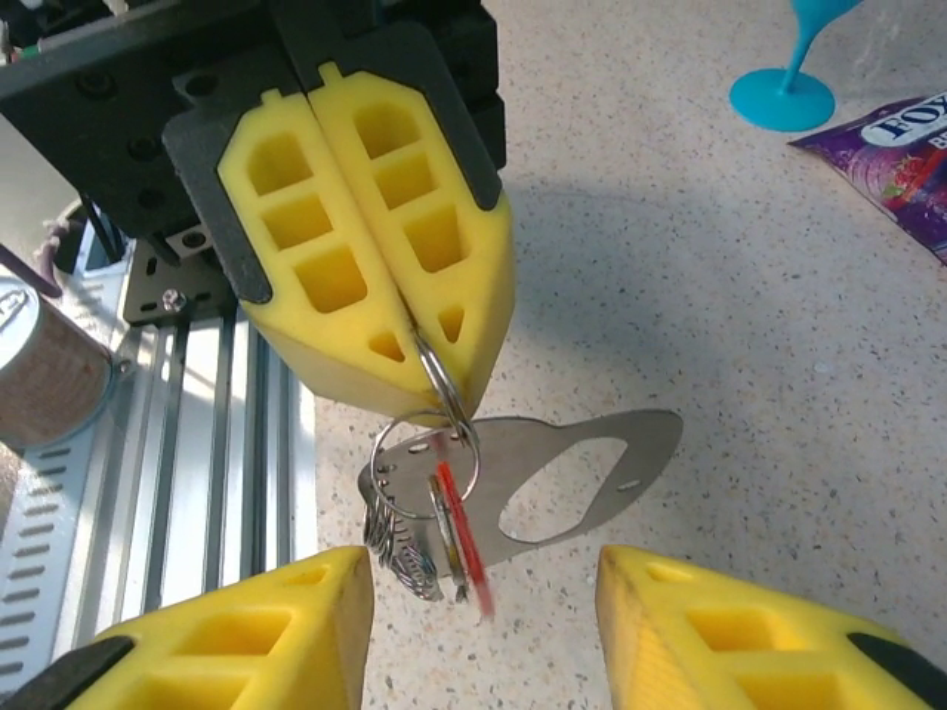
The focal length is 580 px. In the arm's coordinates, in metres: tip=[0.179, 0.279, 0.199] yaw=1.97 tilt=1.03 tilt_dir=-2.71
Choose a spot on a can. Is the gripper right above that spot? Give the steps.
Can: pixel (54, 369)
Where the gripper would land: (507, 672)
Error right in the picture ~ -0.230 m
Error up in the picture ~ 0.138 m
Picture right, in the arm's axes = (cos(yaw), sin(yaw)) = (cos(1.97), sin(1.97)) = (-0.389, 0.921)
Picture up, in the arm's axes = (-sin(yaw), cos(yaw)) = (-0.921, -0.389)
Move = error right * picture right + error up * picture up = -0.230 * (-0.389, 0.921) + 0.138 * (-0.921, -0.389) = (-0.038, -0.266) m
Goal = tip + move = (0.179, 0.279) + (-0.038, -0.266) = (0.141, 0.013) m
Distance to move = sqrt((-0.038)**2 + (-0.266)**2) = 0.269 m
Lined up (within 0.02 m)? 0.269 >= 0.02, so no
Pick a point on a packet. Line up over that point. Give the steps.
Packet: pixel (890, 151)
Where the gripper would land: (507, 672)
Error right in the picture ~ 0.252 m
Error up in the picture ~ 0.284 m
Picture right, in the arm's axes = (cos(yaw), sin(yaw)) = (cos(1.97), sin(1.97)) = (-0.389, 0.921)
Picture up, in the arm's axes = (-sin(yaw), cos(yaw)) = (-0.921, -0.389)
Move = error right * picture right + error up * picture up = 0.252 * (-0.389, 0.921) + 0.284 * (-0.921, -0.389) = (-0.360, 0.122) m
Goal = tip + move = (0.179, 0.279) + (-0.360, 0.122) = (-0.181, 0.401) m
Distance to move = sqrt((-0.360)**2 + 0.122**2) = 0.380 m
Lined up before moving (within 0.02 m)? 0.380 >= 0.02, so no
